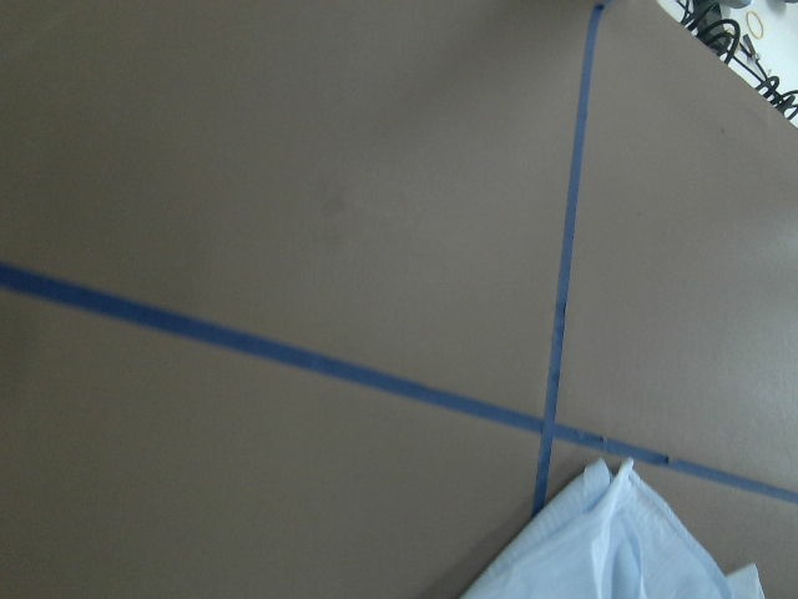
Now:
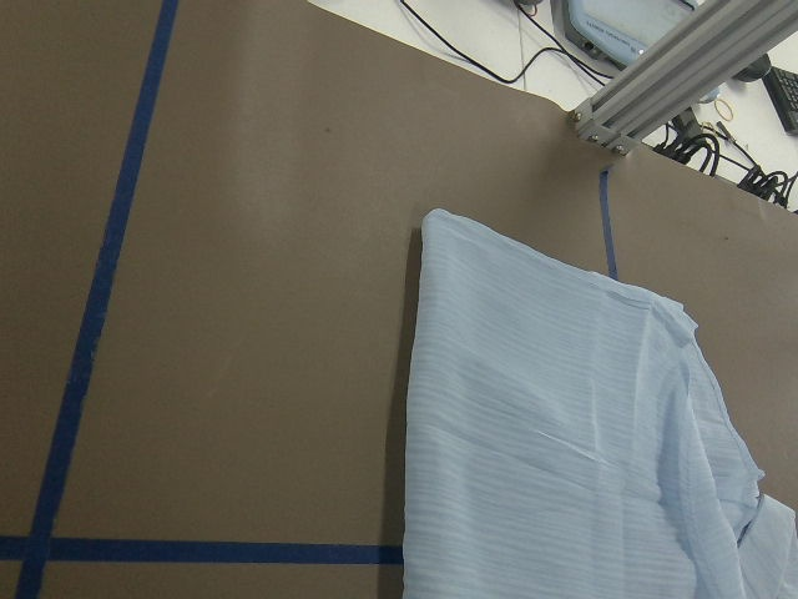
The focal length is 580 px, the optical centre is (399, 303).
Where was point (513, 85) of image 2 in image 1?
out of view
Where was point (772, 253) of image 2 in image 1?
[768, 166]
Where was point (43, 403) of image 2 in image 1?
out of view
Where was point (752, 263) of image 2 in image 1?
[744, 168]
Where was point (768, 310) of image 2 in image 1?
[748, 222]
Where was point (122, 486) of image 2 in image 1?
out of view
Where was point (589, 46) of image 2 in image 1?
out of view
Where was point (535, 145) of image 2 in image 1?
out of view
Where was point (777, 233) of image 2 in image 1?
[779, 148]
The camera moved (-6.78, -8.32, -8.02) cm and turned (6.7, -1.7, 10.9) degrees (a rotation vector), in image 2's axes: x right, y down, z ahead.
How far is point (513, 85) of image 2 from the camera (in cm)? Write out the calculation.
Match in image 1: out of view, so can't triangulate
Depth: about 72.1 cm
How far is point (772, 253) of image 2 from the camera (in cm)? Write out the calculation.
Match in image 1: (768, 166)
Lens distortion: small
Without the rotation = (768, 166) rotated by (-6.7, 1.7, -10.9) degrees = (756, 166)
Disparity in y = 166 - 253 = -87 px
Pixels from centre = 166 - 303 = -137 px
Depth = (focal length * move down - pixels from centre * move ahead) / disparity = (580 * (-8.32) - (-137) * (-8.02)) / (-87) = (-4825.6 - 1098.74) / (-87) = -5924.34 / (-87) = 68.1 cm
